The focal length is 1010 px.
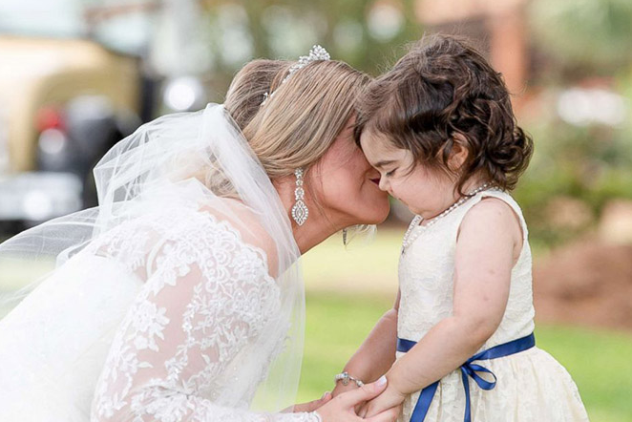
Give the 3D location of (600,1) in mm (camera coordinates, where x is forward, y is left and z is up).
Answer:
(15732, -4390, 3239)

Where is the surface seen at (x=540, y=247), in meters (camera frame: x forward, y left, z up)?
(10.15, -2.25, -0.37)

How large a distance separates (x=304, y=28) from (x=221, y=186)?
12127 mm

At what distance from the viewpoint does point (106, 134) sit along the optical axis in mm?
9631

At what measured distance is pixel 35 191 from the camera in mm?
8743

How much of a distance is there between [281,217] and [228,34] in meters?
12.3

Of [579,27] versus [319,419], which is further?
[579,27]

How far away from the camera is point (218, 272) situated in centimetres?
254

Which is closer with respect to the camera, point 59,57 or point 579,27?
point 59,57

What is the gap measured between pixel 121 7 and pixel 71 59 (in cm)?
146

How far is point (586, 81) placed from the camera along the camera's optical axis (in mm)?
20032

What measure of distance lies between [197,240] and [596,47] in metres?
15.0

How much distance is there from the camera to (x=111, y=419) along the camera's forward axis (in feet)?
8.13

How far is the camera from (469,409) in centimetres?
260

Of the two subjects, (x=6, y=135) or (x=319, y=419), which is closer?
(x=319, y=419)

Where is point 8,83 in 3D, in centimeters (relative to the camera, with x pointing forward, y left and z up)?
(923, 280, 116)

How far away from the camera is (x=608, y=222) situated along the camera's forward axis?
1295 cm

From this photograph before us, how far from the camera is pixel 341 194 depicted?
2815 mm

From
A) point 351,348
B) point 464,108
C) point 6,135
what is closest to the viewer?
point 464,108

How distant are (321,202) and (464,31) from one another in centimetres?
86

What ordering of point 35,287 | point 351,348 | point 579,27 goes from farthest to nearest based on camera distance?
point 579,27 → point 351,348 → point 35,287

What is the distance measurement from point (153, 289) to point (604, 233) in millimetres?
9165

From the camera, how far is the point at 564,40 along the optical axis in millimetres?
16666
